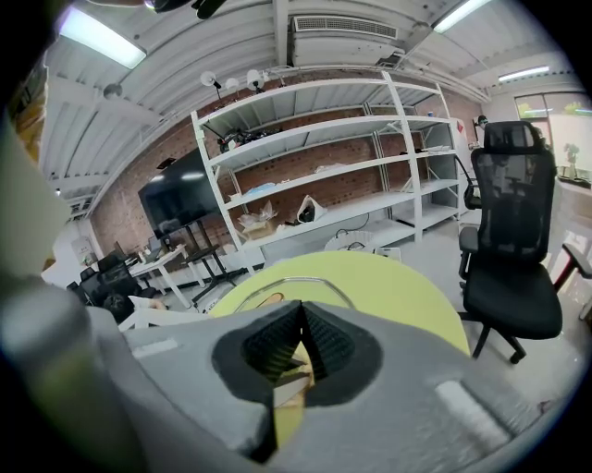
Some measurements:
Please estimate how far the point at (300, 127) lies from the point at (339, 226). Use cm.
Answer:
138 centimeters
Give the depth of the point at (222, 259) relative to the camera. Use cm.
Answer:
205 centimeters
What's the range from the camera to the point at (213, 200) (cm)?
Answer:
134 centimeters
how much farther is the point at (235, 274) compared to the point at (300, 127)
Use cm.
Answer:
105 centimeters
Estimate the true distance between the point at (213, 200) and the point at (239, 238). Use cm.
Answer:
52 centimeters
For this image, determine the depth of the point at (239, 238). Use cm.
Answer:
132 centimeters
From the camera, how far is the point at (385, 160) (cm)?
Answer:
114 centimeters
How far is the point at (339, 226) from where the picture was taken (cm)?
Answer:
198 centimeters
